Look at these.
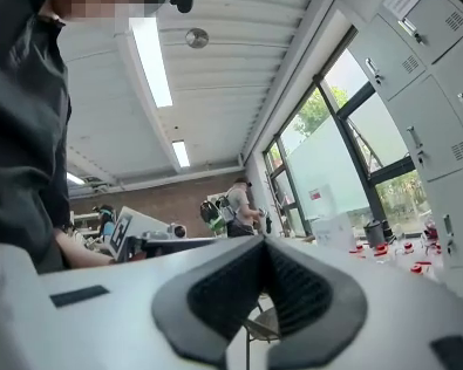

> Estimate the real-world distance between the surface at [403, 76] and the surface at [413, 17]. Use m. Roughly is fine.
0.34 metres
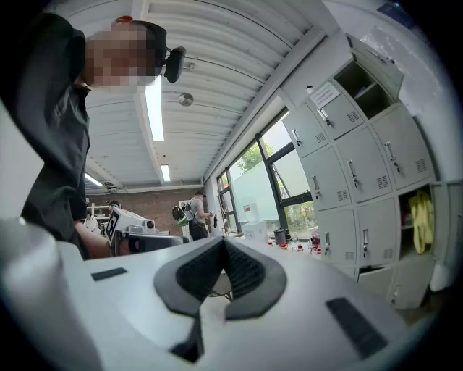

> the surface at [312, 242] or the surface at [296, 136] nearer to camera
the surface at [296, 136]
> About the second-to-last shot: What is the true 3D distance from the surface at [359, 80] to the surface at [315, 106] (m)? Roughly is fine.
0.93 metres
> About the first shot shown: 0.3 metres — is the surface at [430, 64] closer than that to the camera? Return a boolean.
false
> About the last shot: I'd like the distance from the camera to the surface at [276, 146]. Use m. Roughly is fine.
2.09 metres
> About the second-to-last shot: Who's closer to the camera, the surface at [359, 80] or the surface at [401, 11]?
the surface at [401, 11]
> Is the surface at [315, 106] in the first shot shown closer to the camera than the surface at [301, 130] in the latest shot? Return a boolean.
false
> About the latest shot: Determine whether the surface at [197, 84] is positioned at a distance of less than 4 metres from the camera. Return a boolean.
true
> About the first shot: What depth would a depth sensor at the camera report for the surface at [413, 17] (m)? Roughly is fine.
0.32 metres
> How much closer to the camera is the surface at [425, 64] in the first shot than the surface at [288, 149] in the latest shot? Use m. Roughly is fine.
1.40 metres
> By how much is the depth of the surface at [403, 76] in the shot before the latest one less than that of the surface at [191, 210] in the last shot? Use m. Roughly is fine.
2.48 metres
